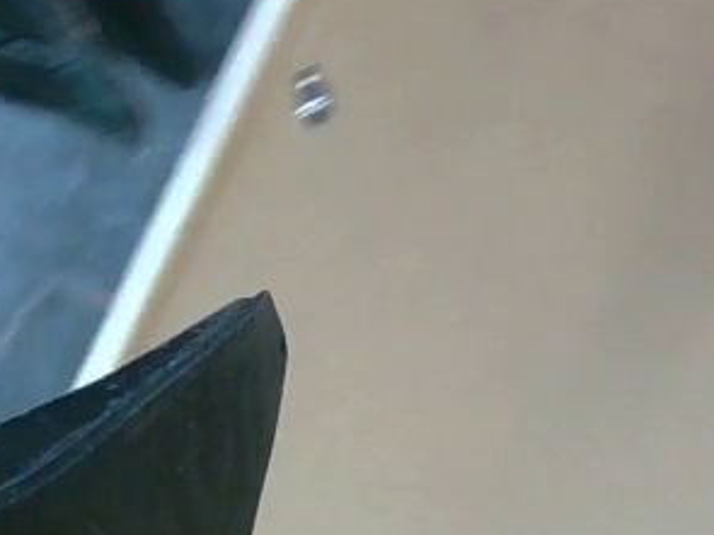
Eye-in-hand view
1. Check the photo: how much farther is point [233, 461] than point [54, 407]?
0.9 inches
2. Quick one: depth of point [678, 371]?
10.8 inches
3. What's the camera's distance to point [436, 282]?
13.0 inches
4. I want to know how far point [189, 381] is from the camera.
4.6 inches
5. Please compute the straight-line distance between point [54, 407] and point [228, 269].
10.9 inches
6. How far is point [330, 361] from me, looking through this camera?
13.9 inches
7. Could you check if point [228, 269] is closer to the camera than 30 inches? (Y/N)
Y
